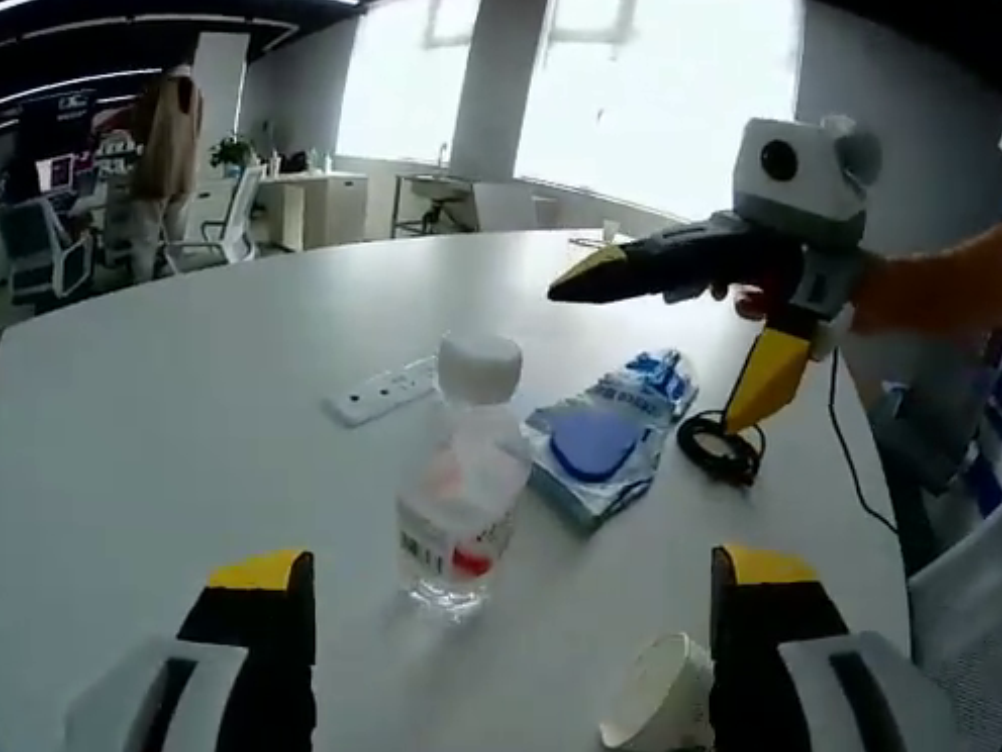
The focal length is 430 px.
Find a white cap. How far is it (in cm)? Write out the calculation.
Pixel: (481, 366)
Edges: (440, 366), (520, 371)
Span in pixels = sqrt((520 - 440)^2 + (371 - 366)^2) = 80 px
True span ≈ 3.1 cm
Depth = focal length * true span / span in pixels = 430 * 3.1 / 80 = 16.7 cm
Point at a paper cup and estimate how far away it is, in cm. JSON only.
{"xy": [655, 716], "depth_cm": 13.6}
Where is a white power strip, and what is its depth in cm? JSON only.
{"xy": [401, 387], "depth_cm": 44.3}
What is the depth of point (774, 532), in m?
0.327
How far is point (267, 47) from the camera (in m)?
3.956
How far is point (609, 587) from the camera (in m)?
0.264
